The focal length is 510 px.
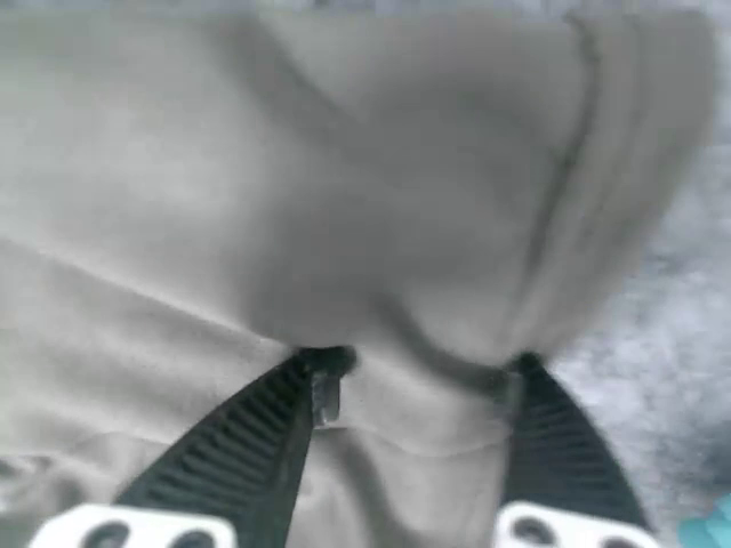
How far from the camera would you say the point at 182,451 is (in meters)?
0.090

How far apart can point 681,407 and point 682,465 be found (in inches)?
1.01

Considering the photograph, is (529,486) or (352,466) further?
(352,466)

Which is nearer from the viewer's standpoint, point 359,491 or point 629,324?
point 629,324

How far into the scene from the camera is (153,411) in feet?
0.431

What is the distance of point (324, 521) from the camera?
0.147 metres

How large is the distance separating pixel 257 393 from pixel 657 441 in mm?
99

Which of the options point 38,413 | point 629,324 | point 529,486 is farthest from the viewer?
point 38,413

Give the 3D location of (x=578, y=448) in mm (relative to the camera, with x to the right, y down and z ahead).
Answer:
(36, 31, 92)

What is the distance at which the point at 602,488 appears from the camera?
0.275 ft

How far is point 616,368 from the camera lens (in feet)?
0.379

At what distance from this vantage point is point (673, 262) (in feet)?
0.326

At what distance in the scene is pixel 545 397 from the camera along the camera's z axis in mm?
105

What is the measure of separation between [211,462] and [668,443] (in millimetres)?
111

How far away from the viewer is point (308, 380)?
0.115 metres

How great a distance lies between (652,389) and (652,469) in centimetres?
3.3

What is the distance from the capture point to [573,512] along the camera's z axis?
79 millimetres

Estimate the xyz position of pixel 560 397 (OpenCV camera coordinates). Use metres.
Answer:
(0.037, 0.025, 0.105)

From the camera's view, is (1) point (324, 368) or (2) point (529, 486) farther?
(1) point (324, 368)

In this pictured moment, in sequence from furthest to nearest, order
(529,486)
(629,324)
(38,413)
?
1. (38,413)
2. (629,324)
3. (529,486)

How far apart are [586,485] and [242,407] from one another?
0.063 meters

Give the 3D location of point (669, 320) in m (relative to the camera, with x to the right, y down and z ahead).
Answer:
(0.060, 0.009, 0.107)
